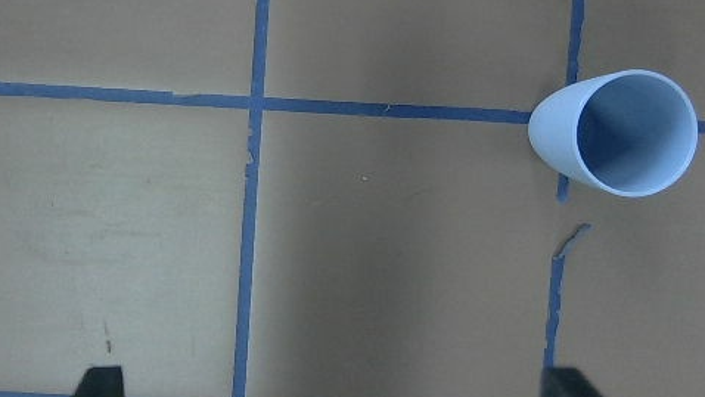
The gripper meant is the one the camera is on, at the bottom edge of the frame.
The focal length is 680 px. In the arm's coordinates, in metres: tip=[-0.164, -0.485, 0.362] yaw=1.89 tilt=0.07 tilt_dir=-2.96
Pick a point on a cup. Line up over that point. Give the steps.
Cup: pixel (618, 132)
Going straight down, the gripper lands at: (286, 195)
Error right in the image ≈ 0.243 m
Error up in the image ≈ 0.048 m
Image right, in the arm's axes = (cos(yaw), sin(yaw)) = (cos(1.89), sin(1.89)) = (-0.314, 0.949)
Image up, in the arm's axes = (-sin(yaw), cos(yaw)) = (-0.949, -0.314)
Move = error right × image right + error up × image up = 0.243 × (-0.314, 0.949) + 0.048 × (-0.949, -0.314) = (-0.122, 0.216) m
New position = tip + move = (-0.164, -0.485) + (-0.122, 0.216) = (-0.286, -0.269) m
Distance to move = √((-0.122)² + 0.216²) = 0.248 m
Lined up to begin with (within 0.02 m)? 0.248 ≥ 0.02, so no
